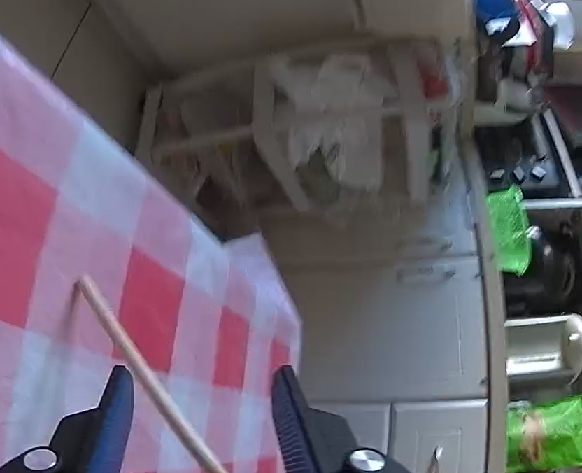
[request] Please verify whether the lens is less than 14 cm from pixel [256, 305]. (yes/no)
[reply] no
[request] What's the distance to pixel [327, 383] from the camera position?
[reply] 93.0 cm
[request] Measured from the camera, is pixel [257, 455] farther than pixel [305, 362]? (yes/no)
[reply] no
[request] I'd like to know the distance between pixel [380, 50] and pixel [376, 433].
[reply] 77.2 cm
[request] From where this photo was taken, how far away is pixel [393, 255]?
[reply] 101.5 cm
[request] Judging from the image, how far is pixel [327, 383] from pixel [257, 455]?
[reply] 64.2 cm
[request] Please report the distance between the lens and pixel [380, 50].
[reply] 76.9 cm
